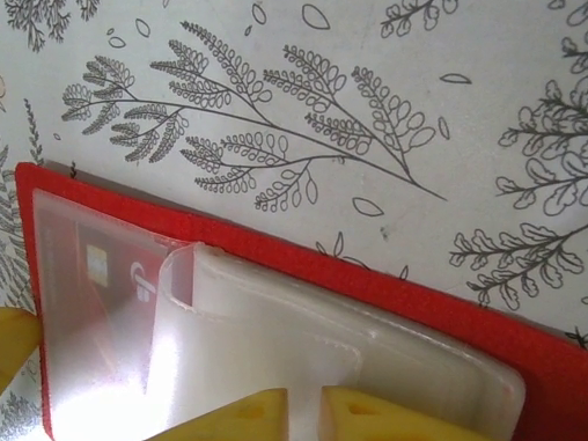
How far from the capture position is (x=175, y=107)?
0.359 feet

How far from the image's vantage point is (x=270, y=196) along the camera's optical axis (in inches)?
3.90

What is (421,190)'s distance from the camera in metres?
0.081

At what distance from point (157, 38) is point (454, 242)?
0.269 feet

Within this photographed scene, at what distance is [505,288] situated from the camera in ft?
0.249

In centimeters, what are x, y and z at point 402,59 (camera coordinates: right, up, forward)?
(1.9, 2.8, 7.9)

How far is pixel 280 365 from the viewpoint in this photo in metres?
0.097

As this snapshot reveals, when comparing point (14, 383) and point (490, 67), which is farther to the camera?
point (14, 383)

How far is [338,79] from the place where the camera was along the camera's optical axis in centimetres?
8.6

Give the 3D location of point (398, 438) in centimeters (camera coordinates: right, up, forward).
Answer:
(1.6, -3.4, 6.9)

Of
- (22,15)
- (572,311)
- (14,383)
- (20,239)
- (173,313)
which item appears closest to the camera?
(572,311)

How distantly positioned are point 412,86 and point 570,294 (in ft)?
0.141

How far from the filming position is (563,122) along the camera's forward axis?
0.221 ft

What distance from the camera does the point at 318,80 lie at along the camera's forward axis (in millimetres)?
88

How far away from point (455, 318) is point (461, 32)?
0.048m

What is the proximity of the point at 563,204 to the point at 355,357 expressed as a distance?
46 millimetres

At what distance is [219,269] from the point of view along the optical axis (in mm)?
102

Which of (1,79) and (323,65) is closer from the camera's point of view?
(323,65)

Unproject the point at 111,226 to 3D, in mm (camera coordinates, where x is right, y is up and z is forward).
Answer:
(-49, -2, 123)

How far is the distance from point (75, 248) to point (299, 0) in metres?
0.095

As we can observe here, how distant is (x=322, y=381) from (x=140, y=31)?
9.2 centimetres

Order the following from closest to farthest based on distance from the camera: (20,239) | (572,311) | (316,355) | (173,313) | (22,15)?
(572,311) < (316,355) < (173,313) < (22,15) < (20,239)
